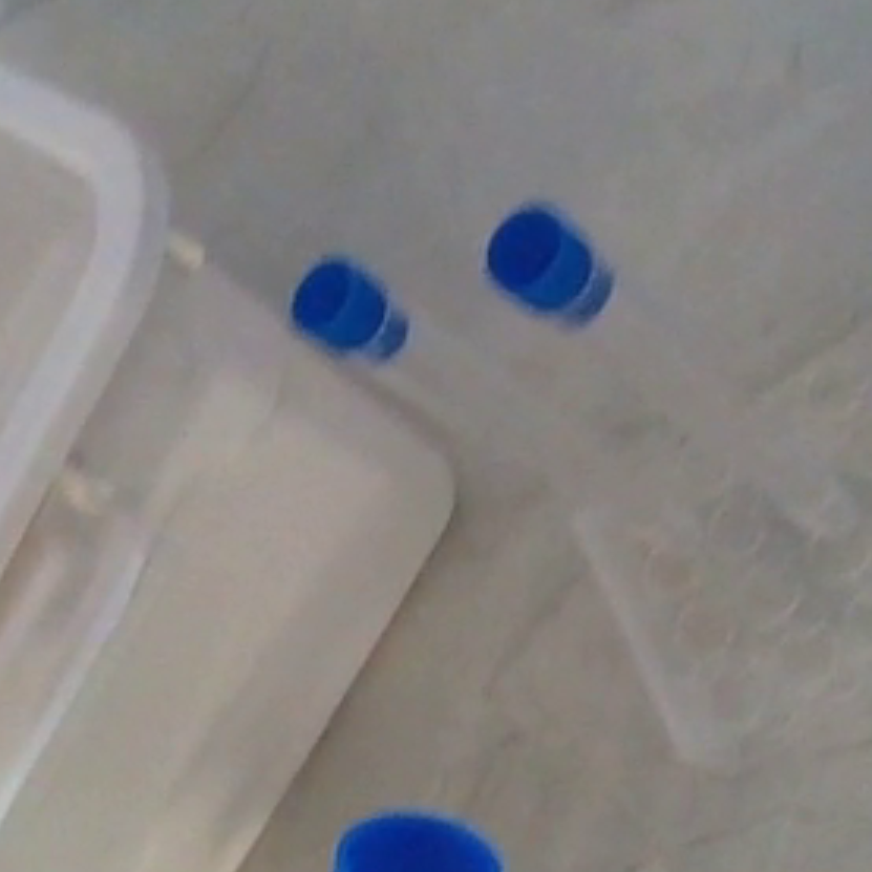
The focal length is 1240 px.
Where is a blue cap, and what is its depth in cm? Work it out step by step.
Pixel: (543, 262)
Edge pixels: (502, 221), (596, 314)
Size in pixels = sqrt((596 - 502)**2 + (314 - 221)**2) = 132 px
Actual size ~ 2.2 cm
Depth = focal length * actual size / size in pixels = 1240 * 2.2 / 132 = 20.7 cm
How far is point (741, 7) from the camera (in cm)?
38.3
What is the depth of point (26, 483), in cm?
25.2
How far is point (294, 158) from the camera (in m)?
0.483
